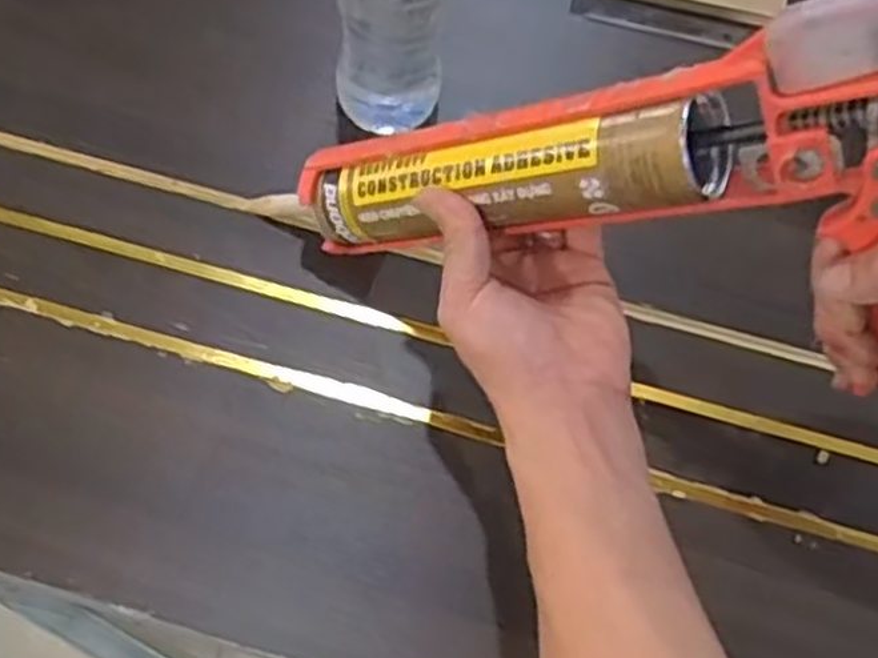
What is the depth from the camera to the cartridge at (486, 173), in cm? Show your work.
Opposite edges: (257, 212), (724, 152)
Real span across the view ≈ 24.0 cm
Span in the image = √((724 - 257)² + (212 - 152)²) = 471 px
Focal length ≈ 930 px
Distance = focal length × real span / span in the image = 930 × 24.0 / 471 = 47.4 cm
